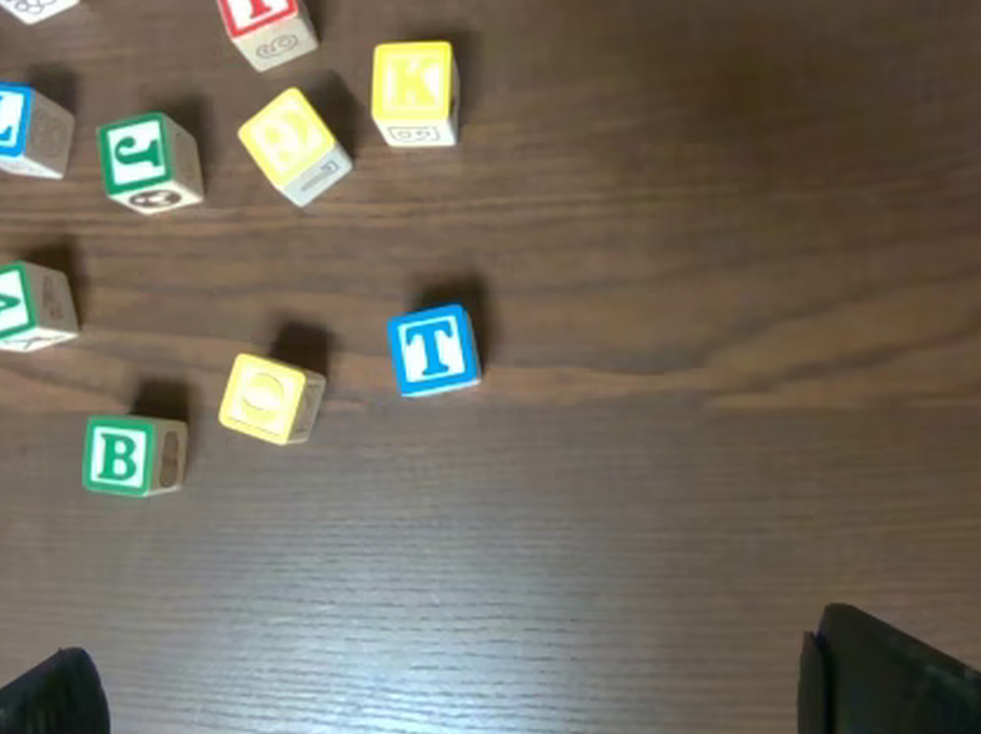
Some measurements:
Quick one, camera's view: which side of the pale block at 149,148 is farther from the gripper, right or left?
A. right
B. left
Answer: B.
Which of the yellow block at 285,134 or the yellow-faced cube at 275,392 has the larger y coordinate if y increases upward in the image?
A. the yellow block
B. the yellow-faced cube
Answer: A.
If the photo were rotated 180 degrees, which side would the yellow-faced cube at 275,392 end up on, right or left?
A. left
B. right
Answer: B.
